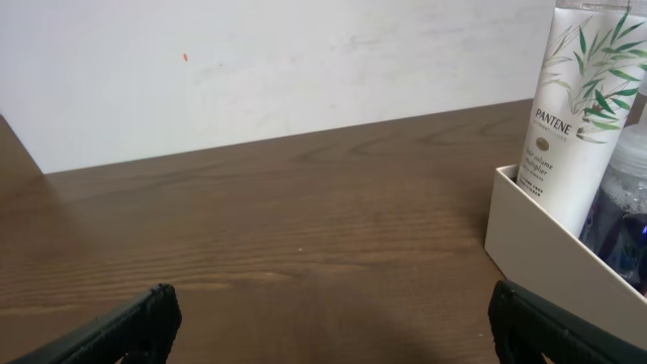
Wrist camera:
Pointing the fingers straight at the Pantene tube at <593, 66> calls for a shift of six inches to the right and two inches up.
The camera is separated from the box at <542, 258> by nine inches.
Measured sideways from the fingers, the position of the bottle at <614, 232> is eight inches to the right.
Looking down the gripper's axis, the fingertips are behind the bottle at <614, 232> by four inches.
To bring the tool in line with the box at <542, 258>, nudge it right.
